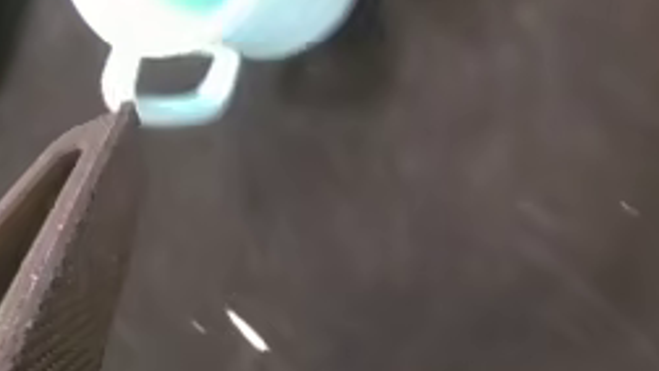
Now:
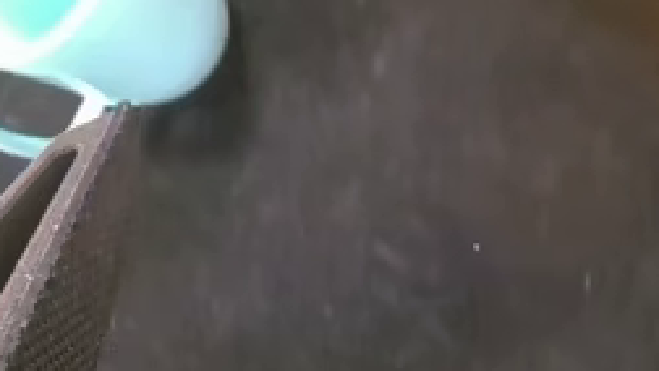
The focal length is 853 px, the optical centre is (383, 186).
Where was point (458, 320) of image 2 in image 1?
[606, 278]
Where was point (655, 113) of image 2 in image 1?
out of view
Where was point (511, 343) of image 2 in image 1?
out of view
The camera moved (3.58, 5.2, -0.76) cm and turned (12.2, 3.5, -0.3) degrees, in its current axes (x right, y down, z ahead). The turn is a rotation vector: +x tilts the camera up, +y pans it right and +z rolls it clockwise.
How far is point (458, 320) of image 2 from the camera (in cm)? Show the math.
Match in image 1: (606, 278)
Lens distortion: small
Without the rotation = (606, 278) rotated by (-12.2, -3.5, 0.3) degrees = (559, 467)
Parallax in y = 467 - 320 = 147 px
Pixels from centre = 467 - 186 = 281 px
Depth = (focal length * move down - pixels from centre * move ahead) / parallax = (853 * 5.2 - 281 * (-0.76)) / 147 = (4435.6 - (-213.56)) / 147 = 4649.16 / 147 = 31.6 cm
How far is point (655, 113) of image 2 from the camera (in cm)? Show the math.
Match in image 1: out of view, so can't triangulate
Estimated depth: about 30.3 cm
